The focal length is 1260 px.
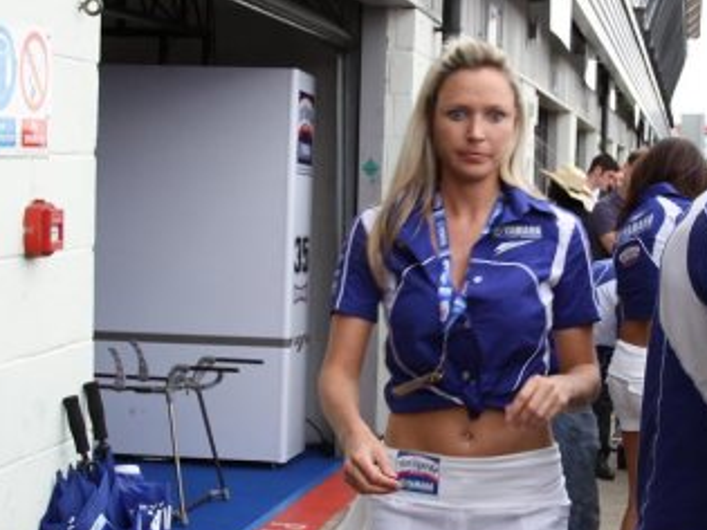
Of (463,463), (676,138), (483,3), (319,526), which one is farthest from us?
(483,3)

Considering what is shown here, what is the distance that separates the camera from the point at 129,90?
7.66m

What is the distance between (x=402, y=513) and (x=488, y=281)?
56 cm

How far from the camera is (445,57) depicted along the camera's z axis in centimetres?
312

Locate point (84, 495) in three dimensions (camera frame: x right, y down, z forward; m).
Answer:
(-0.77, 0.66, 3.77)

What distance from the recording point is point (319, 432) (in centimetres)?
829

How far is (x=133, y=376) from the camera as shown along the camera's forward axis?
6849 millimetres

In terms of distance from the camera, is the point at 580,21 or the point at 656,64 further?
the point at 656,64

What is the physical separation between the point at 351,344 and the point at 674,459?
3.17 feet

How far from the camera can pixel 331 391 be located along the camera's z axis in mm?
3074

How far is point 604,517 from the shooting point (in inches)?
281

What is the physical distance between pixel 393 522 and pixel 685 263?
0.95m

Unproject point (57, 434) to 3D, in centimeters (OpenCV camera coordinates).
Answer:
(-85, 49, 377)

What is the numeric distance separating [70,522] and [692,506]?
1959 mm

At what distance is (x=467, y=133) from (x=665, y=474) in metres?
1.00

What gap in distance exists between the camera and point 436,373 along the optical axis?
113 inches

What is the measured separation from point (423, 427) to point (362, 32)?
5.52 metres

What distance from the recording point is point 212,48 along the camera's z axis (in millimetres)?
8540

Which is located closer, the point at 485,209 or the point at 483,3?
the point at 485,209

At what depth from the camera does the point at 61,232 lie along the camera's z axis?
12.1 ft

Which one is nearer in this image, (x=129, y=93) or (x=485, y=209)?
(x=485, y=209)

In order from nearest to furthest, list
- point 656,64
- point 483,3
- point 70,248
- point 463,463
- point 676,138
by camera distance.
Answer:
point 463,463
point 70,248
point 676,138
point 483,3
point 656,64

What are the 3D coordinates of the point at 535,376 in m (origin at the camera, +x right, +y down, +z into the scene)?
(0.42, 0.26, 2.92)
